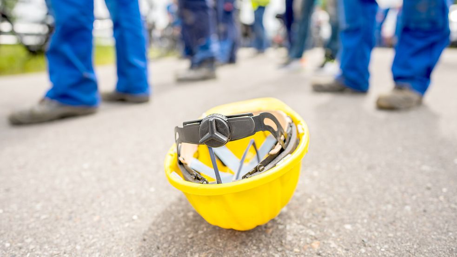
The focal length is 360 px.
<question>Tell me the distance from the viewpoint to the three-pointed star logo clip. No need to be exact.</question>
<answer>Approximately 0.5m.</answer>
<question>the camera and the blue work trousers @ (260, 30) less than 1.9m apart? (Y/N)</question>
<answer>N.</answer>
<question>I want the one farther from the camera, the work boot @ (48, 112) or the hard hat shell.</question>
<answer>It's the work boot.</answer>
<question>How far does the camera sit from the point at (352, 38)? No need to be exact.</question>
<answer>The point at (352, 38) sits about 1.7m away.</answer>
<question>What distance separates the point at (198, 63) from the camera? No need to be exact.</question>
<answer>Looks like 2.4m.</answer>
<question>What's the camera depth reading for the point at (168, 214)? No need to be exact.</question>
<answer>Around 0.8m.</answer>
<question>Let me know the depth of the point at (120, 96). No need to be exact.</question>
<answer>The depth is 1.7m.</answer>
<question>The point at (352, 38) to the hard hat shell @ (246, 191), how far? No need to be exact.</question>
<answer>I get 1.3m.</answer>
